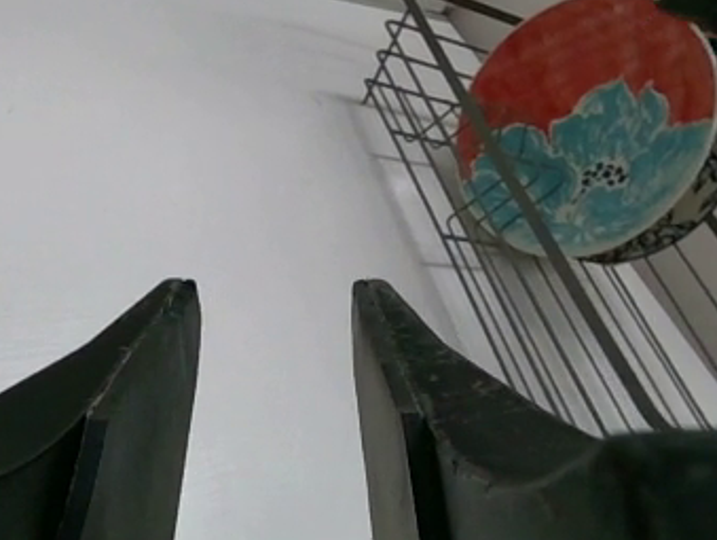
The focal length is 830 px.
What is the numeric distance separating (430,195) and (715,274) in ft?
1.085

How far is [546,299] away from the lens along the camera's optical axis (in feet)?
2.240

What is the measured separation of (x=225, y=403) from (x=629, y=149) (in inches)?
14.09

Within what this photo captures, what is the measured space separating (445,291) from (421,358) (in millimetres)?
511

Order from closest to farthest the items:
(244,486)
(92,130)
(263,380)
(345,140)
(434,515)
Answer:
(434,515)
(244,486)
(263,380)
(92,130)
(345,140)

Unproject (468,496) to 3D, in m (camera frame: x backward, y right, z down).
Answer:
(-0.052, 0.007, 0.014)

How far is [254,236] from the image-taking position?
52.9cm

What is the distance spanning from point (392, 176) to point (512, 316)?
0.470 feet

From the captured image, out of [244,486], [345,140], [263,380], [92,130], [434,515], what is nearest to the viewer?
[434,515]

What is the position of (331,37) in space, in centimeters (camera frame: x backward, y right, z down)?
(-75.2, -2.6, -21.5)

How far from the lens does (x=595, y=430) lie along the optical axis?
2.012 ft

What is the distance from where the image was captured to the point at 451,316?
1.959 ft

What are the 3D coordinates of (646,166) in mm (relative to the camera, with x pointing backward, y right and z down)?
(-601, 205, -75)

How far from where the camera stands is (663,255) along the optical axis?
855 millimetres

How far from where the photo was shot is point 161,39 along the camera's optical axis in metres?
0.602

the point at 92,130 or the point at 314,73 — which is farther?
the point at 314,73

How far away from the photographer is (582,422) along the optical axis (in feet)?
1.999

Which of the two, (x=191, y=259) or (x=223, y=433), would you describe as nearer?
(x=223, y=433)

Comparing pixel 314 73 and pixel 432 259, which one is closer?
pixel 432 259

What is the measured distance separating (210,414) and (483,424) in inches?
14.16

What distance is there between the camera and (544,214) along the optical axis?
644mm

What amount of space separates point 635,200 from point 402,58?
0.261 m

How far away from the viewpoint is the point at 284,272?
525 mm
